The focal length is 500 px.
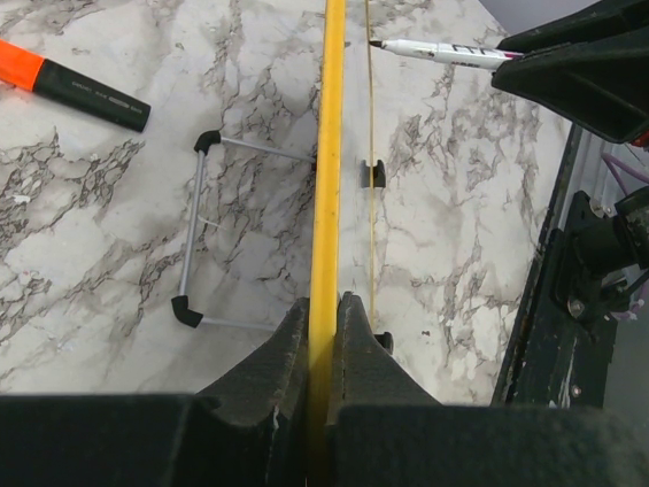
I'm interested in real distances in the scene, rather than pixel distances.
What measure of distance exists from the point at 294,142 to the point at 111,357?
235 millimetres

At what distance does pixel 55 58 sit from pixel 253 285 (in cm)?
21.8

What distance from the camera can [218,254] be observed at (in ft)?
1.23

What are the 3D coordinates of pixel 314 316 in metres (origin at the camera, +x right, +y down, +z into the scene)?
(-0.002, 0.017, 0.116)

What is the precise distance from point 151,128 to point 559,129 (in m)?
0.58

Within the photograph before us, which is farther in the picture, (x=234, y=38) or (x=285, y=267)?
(x=234, y=38)

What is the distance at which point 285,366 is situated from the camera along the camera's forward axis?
94mm

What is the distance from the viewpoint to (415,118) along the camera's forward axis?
1.792 ft

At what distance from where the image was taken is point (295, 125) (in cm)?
45.8

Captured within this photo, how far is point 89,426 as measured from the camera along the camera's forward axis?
0.111ft

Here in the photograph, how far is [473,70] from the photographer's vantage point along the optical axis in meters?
0.64

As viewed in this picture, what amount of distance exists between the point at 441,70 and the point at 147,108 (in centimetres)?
37.6

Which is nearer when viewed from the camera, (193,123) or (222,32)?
(193,123)

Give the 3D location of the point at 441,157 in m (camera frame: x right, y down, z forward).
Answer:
(0.130, -0.095, 0.546)

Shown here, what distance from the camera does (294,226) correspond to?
41.9cm

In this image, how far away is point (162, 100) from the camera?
39.8 centimetres

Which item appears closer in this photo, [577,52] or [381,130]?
[577,52]
